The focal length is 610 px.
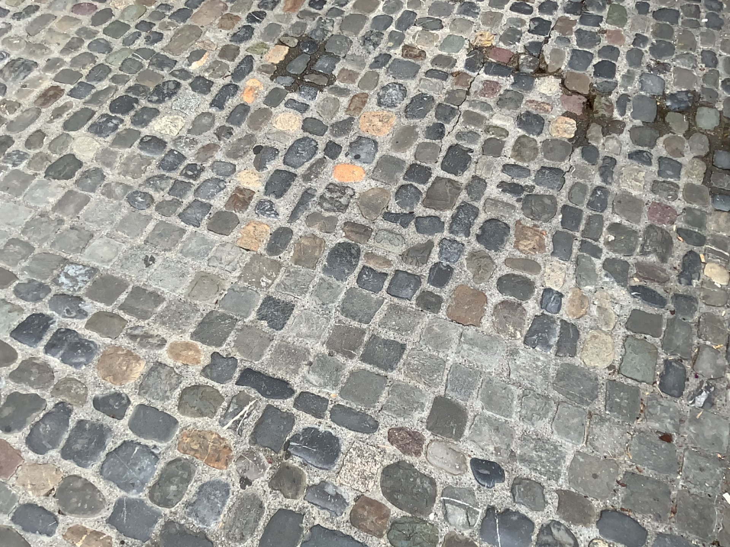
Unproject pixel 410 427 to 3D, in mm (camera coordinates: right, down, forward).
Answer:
(124, 366, 1444)

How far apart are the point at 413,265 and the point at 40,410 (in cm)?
102

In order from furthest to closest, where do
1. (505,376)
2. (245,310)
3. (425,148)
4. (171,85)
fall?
(171,85), (425,148), (245,310), (505,376)

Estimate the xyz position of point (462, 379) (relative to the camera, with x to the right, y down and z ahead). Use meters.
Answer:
(0.26, 0.26, 1.52)

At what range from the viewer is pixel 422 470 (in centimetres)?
138

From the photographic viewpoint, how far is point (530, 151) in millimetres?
1967

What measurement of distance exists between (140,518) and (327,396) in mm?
494

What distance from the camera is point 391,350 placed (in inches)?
61.6

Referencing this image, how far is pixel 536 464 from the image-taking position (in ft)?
4.58

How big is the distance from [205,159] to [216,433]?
3.01 feet

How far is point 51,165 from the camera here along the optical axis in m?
1.93

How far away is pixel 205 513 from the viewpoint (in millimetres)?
1324

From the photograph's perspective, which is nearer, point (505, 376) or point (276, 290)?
point (505, 376)

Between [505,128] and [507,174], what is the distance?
21 centimetres

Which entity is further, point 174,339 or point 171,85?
point 171,85

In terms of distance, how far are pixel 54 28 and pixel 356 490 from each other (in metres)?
2.09

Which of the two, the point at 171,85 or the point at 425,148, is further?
the point at 171,85

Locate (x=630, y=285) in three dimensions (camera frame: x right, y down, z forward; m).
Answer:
(0.75, 0.03, 1.68)

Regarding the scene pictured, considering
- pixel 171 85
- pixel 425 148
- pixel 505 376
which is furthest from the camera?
pixel 171 85

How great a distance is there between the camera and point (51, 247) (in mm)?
1746

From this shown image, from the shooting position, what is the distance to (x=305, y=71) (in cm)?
219

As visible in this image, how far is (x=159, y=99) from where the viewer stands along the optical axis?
2.10 meters

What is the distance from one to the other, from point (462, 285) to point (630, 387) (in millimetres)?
494
